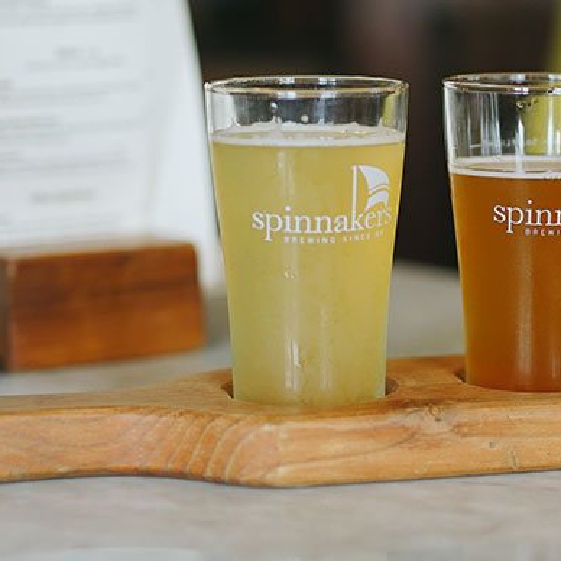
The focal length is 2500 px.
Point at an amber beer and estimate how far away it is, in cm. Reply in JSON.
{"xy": [540, 221], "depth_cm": 79.9}
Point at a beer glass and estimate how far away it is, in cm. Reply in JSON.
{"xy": [308, 230], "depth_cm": 78.8}
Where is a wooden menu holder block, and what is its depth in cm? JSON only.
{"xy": [80, 304], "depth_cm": 93.6}
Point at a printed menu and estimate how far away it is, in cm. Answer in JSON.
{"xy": [46, 15], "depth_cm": 95.5}
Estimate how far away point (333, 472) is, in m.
0.772
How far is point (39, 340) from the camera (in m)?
0.926
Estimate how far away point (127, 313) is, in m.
0.947
